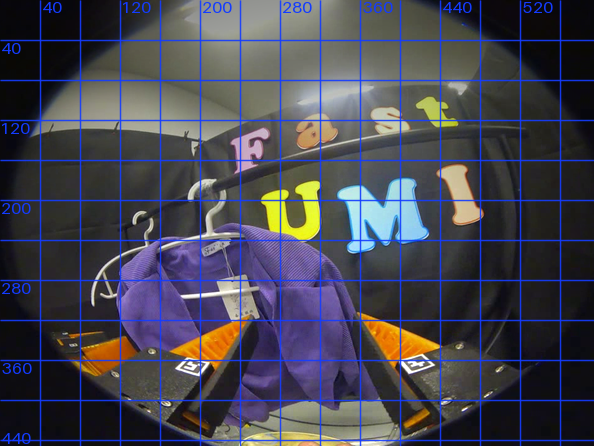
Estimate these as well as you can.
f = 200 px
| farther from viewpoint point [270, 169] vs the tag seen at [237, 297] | tag seen at [237, 297] |
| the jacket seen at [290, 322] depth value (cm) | 26.9 |
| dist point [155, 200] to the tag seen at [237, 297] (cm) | 104.4 |
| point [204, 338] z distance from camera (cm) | 9.2 |
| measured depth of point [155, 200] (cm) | 96.2 |
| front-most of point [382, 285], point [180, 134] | point [382, 285] |
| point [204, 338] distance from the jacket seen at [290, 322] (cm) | 20.6 |
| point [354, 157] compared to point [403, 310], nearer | point [403, 310] |
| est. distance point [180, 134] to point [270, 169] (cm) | 152.0 |
